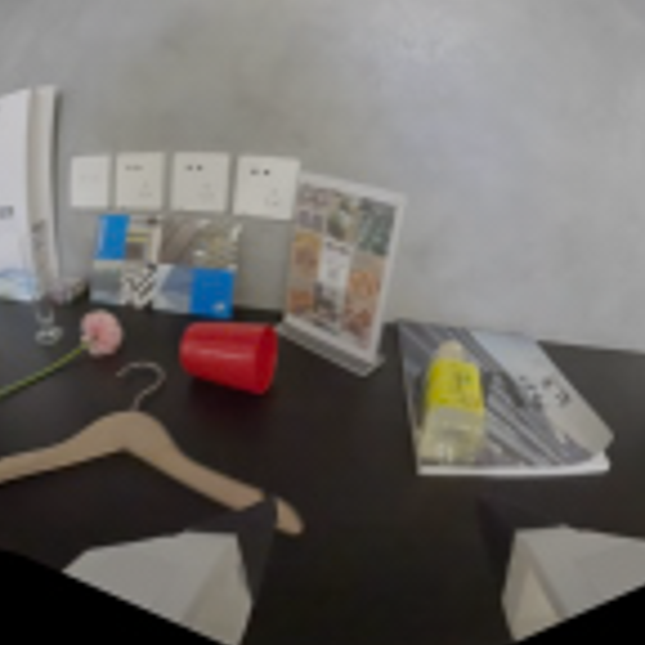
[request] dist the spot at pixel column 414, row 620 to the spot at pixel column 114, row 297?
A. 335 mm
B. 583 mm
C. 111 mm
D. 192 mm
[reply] B
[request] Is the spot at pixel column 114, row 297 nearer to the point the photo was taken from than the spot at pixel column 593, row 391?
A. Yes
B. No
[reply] B
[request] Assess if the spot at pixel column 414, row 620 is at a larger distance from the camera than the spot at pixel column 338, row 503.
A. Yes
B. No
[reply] B
